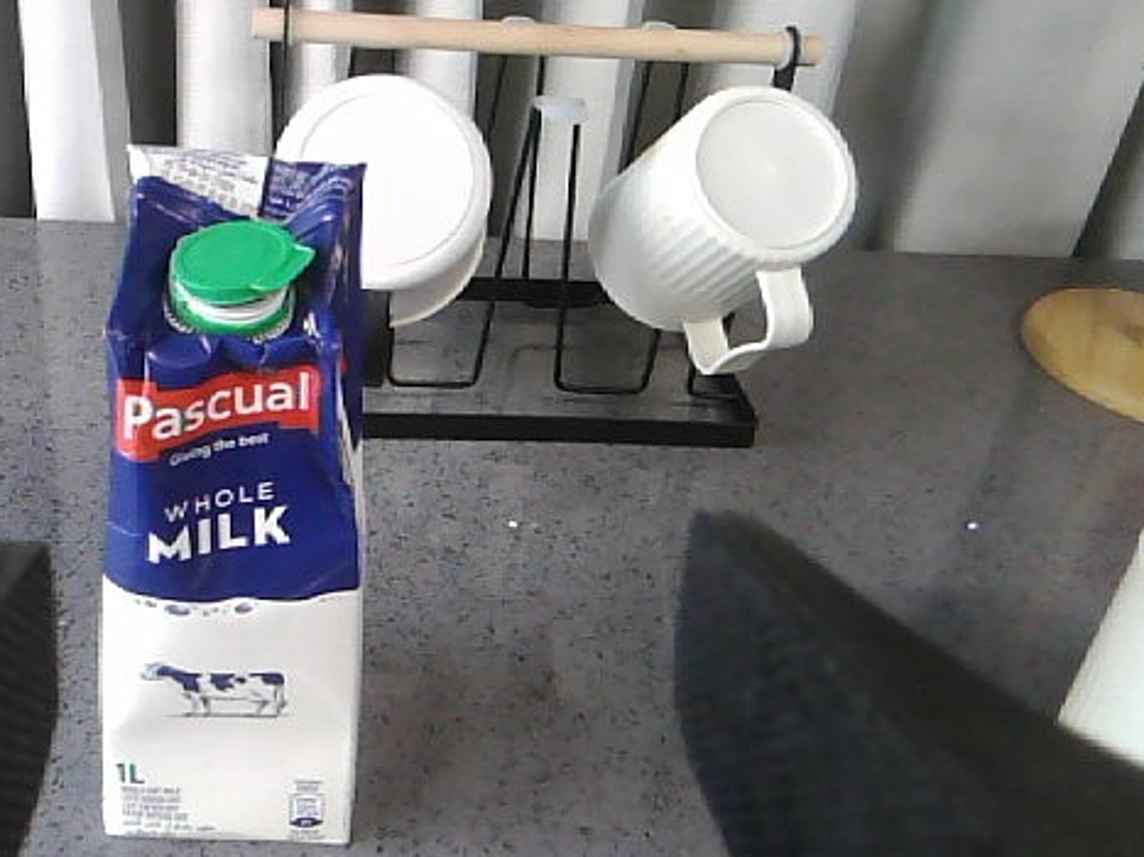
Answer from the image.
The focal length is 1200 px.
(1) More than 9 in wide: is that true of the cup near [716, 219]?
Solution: No.
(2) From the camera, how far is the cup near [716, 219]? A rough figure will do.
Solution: It's 0.46 m away.
